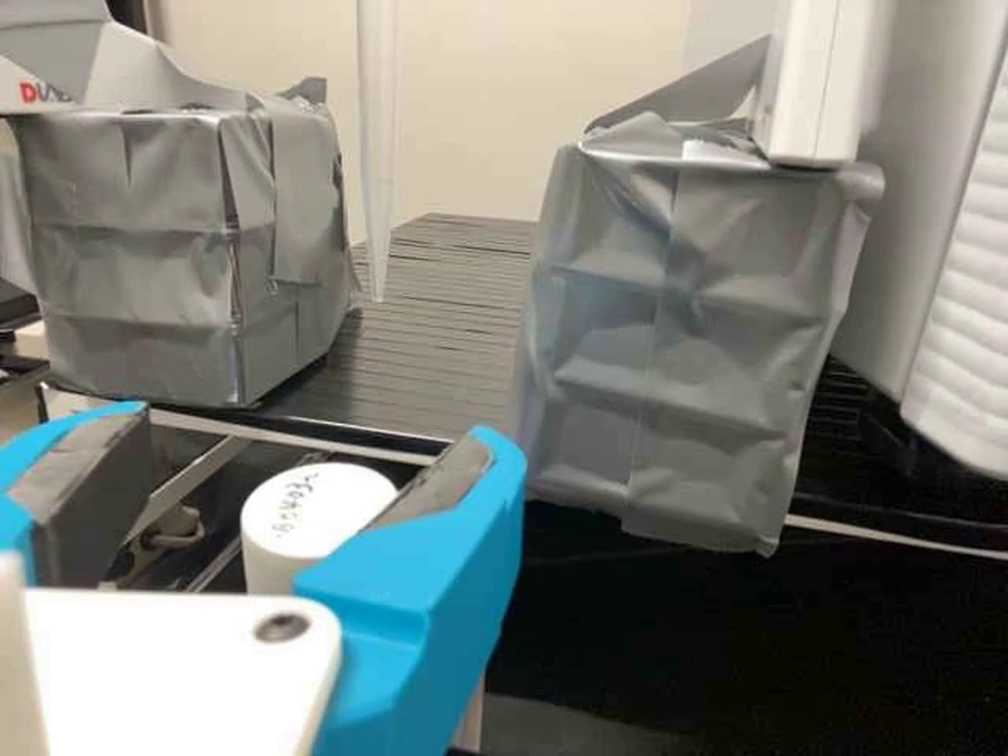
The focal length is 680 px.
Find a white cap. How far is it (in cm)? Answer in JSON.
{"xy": [312, 507], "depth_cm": 17.1}
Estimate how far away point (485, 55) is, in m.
0.863
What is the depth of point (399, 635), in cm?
6.9
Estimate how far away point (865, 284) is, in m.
0.231
